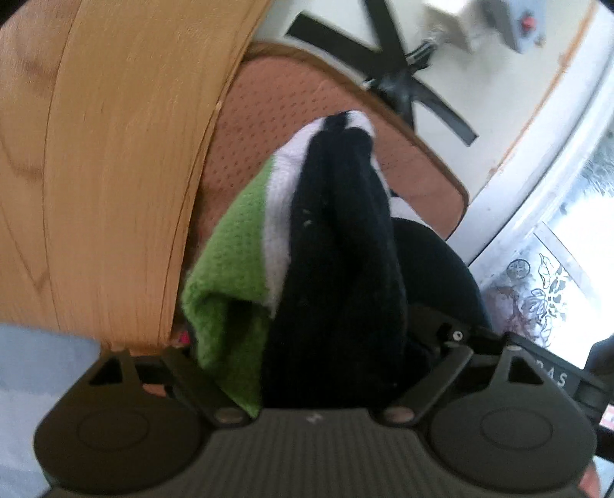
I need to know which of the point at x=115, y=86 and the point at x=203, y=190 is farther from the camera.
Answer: point at x=203, y=190
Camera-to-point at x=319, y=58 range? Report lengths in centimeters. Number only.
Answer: 13.2
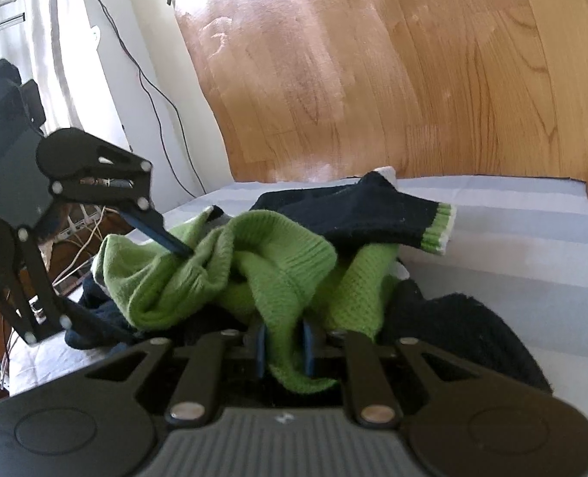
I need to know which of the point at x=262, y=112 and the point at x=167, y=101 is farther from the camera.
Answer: point at x=167, y=101
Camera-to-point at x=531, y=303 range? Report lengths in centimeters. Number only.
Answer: 16.4
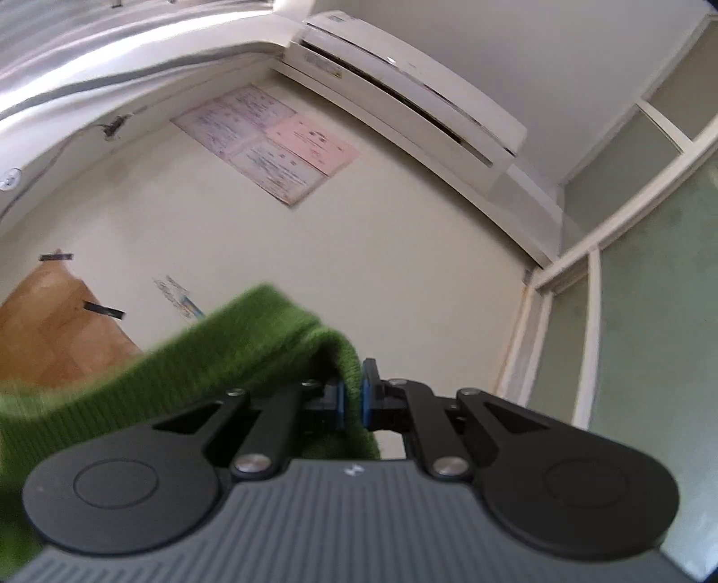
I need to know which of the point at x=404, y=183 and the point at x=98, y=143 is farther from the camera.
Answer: point at x=404, y=183
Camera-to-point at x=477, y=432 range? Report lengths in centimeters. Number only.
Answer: 7.1
